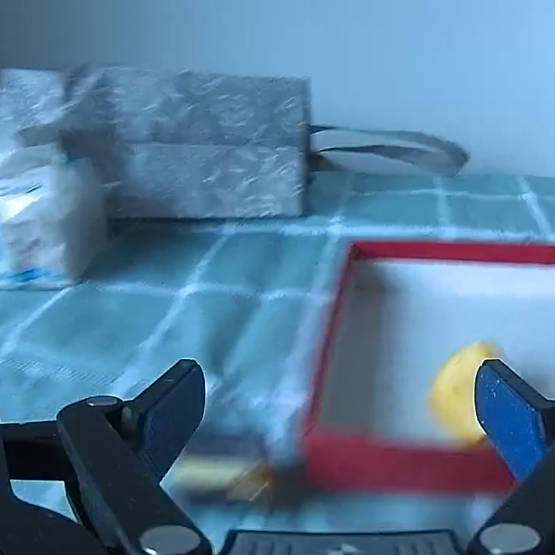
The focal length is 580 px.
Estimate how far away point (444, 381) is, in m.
0.259
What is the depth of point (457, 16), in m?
0.712
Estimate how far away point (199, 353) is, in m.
0.314
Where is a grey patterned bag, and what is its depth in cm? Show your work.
Position in the image: (173, 143)
Endpoints: (229, 217), (231, 75)
Size in pixels = sqrt((231 - 229)**2 + (217 - 75)**2) = 142 px
True size ~ 11.8 cm
Depth = focal length * true size / size in pixels = 580 * 11.8 / 142 = 48.2 cm
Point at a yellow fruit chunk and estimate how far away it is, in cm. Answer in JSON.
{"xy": [453, 395], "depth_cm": 25.2}
